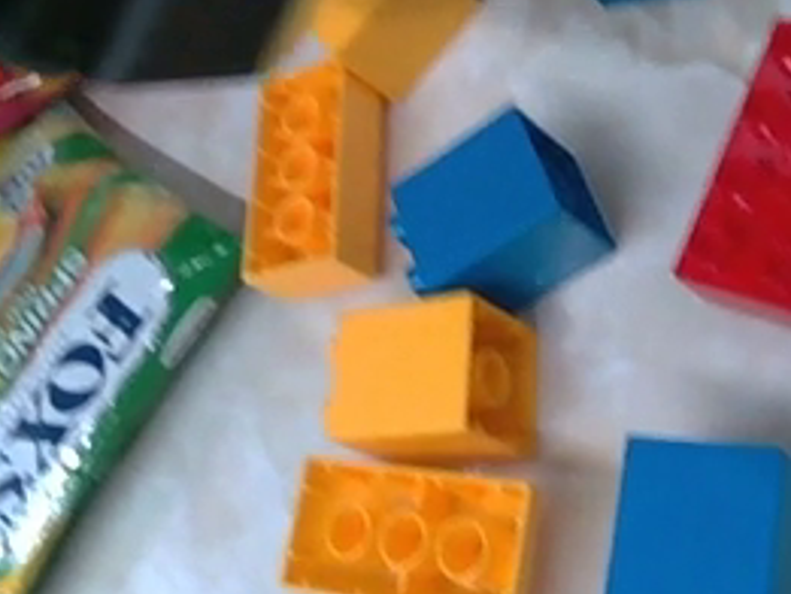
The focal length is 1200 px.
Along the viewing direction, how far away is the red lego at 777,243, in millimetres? Estimated at 244 millimetres.
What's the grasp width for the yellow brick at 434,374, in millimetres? 48 millimetres
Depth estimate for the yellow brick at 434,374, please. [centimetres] Maybe 26.8 centimetres.
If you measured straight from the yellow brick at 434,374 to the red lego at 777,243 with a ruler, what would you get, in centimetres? 7.9 centimetres or so.
